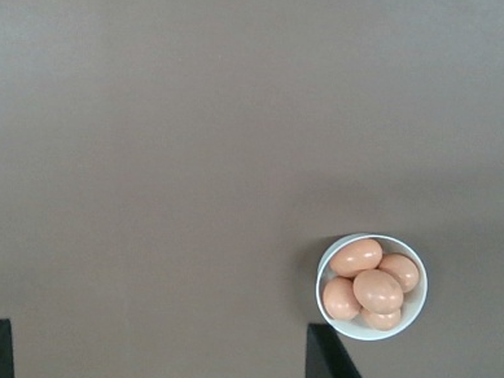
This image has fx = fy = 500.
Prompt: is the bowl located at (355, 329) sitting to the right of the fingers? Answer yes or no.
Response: yes

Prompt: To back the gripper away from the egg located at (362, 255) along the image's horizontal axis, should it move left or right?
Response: left

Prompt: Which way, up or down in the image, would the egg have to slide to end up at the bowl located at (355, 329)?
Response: down

